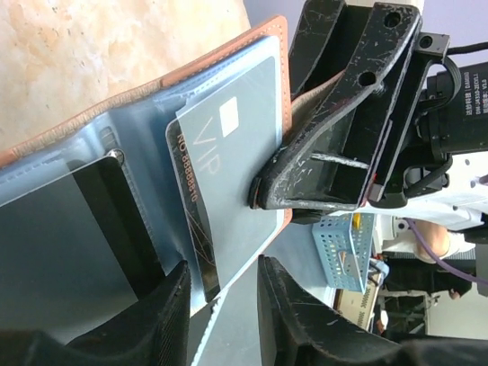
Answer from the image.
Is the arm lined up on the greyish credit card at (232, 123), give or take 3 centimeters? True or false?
false

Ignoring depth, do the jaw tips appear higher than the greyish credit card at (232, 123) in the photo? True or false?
False.

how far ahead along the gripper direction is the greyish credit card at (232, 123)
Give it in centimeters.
It's 2.9 centimeters.

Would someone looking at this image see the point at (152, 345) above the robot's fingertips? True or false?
False.

